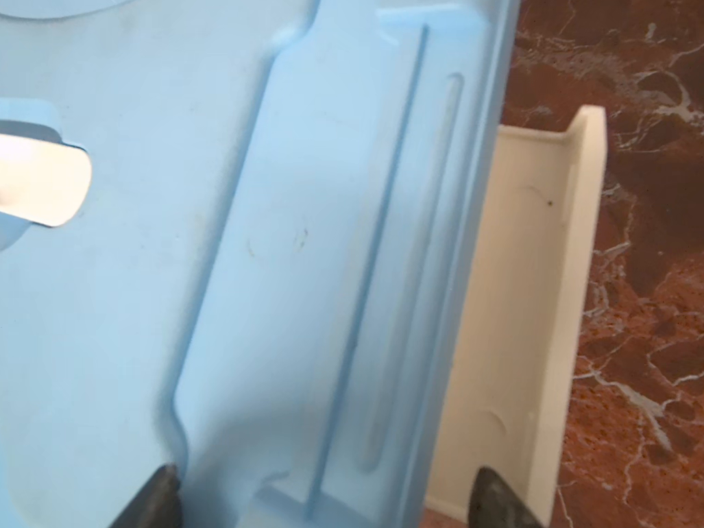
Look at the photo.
1. Of the two, the lid at (106,236) and the spot at pixel (460,154), which is closest to the camera?
the spot at pixel (460,154)
2. Of the two, the spot at pixel (644,394) and the spot at pixel (367,376), which is closest to the camera?
the spot at pixel (367,376)
3. Of the two, the spot at pixel (354,57) and the spot at pixel (112,186), which is closest to the camera?
the spot at pixel (354,57)
4. the camera and the spot at pixel (142,255) less than 20 cm apart? Write 1 for yes and 0 for no.
1
5. distance camera the spot at pixel (274,34)
~11.7 cm
